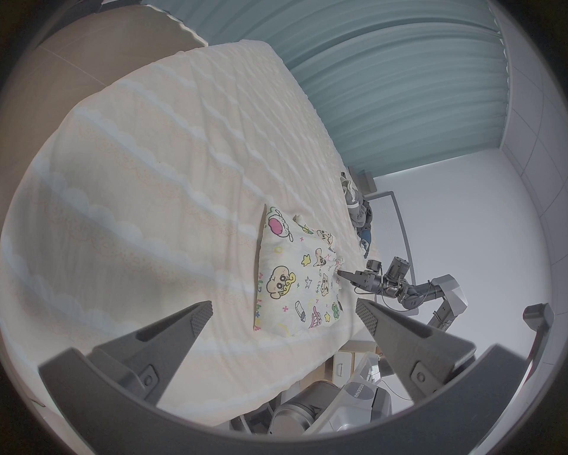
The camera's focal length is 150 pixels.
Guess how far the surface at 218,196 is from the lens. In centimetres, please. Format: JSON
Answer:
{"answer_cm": 19.2}
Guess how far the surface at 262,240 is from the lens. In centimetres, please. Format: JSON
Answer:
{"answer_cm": 23.0}
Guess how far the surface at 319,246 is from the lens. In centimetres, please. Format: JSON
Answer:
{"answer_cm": 30.1}
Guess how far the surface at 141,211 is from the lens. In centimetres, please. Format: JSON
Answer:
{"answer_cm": 11.2}
